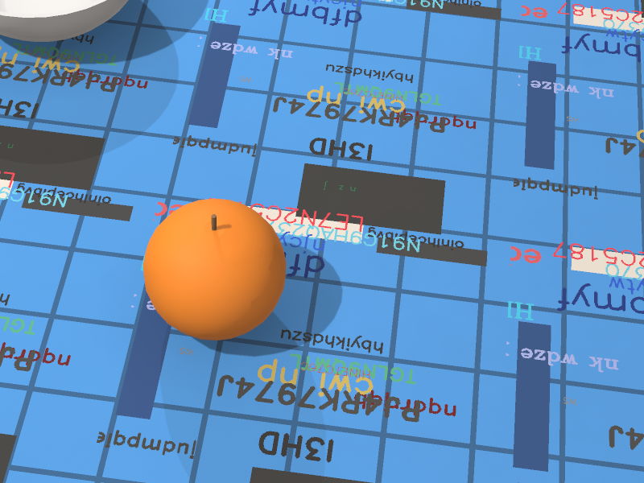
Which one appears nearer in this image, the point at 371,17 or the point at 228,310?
the point at 228,310

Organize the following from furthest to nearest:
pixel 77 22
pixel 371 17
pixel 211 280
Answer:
pixel 371 17 > pixel 77 22 > pixel 211 280

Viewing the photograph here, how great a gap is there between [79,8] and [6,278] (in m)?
0.170

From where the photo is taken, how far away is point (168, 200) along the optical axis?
0.775m

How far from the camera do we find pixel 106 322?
721 mm

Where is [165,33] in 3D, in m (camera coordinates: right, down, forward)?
(-0.100, -0.132, 0.858)

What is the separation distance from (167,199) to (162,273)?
0.107 m

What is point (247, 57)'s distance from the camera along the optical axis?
84.9cm

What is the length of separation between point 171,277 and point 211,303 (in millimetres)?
24

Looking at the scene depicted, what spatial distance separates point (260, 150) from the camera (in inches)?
31.55

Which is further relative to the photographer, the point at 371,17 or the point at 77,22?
the point at 371,17

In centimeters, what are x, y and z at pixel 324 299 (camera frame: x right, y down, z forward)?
(0.1, 3.2, 73.7)

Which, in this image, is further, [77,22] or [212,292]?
[77,22]

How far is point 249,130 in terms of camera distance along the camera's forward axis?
811 mm

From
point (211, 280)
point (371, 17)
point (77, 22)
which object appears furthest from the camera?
point (371, 17)

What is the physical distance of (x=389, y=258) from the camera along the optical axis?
2.483 ft

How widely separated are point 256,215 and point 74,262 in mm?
116

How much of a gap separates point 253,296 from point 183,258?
4.0cm

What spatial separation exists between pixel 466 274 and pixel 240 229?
14.4cm

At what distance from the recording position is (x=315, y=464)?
675 millimetres

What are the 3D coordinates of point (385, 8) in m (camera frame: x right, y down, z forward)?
(0.041, -0.152, 0.883)

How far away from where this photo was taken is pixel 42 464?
2.191ft

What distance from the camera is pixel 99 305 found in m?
0.728
